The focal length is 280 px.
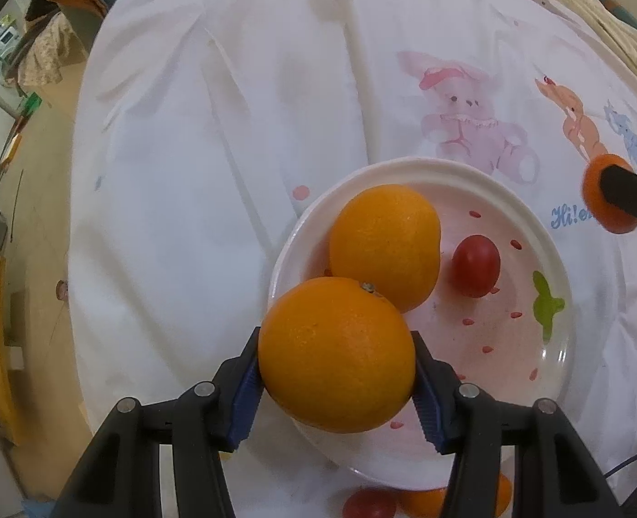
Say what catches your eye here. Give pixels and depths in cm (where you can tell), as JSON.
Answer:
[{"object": "red cherry tomato", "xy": [476, 266], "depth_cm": 14.7}, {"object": "white plate", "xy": [508, 200], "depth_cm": 15.7}, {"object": "tangerine", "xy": [598, 196]}]

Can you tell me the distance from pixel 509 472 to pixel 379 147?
0.849 ft

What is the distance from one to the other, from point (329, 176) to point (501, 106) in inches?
7.25

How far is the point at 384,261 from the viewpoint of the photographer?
0.118 meters

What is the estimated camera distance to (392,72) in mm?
199

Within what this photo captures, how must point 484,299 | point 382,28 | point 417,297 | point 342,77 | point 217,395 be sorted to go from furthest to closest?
point 382,28 → point 342,77 → point 484,299 → point 417,297 → point 217,395

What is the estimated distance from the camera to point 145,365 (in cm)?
12.9

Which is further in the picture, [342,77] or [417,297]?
[342,77]

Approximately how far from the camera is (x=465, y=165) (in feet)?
0.528

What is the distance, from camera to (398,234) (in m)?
0.116

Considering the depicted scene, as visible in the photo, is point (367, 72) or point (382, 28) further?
point (382, 28)

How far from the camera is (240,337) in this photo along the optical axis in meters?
0.141

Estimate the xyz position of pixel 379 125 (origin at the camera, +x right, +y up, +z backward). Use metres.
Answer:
(0.042, 0.095, -0.181)

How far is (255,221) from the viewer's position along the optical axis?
16.1cm

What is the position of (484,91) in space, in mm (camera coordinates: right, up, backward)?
(151, 159, -195)

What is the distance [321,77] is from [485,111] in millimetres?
144

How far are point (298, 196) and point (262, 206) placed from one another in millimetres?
23

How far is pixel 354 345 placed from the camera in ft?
0.256
